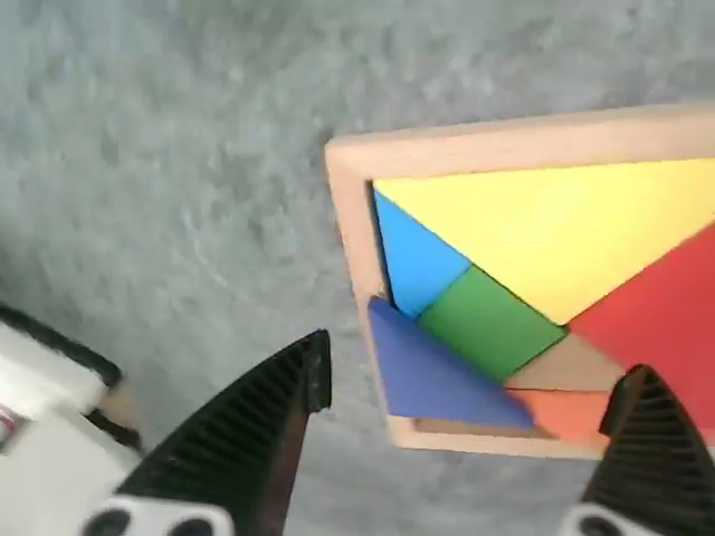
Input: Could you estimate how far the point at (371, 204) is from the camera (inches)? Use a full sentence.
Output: The distance between the lens and the point at (371, 204) is 5.7 inches.
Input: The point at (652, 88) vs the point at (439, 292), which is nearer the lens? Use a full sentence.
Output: Between the point at (439, 292) and the point at (652, 88), the nearer to the camera turns out to be the point at (652, 88).
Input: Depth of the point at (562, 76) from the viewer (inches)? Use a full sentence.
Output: The distance from the camera to the point at (562, 76) is 4.8 inches.
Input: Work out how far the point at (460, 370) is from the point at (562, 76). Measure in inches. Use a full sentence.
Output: Taking depth into account, the point at (460, 370) and the point at (562, 76) are 3.5 inches apart.
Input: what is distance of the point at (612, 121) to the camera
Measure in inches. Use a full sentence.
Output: In camera coordinates, the point at (612, 121) has a depth of 4.6 inches.
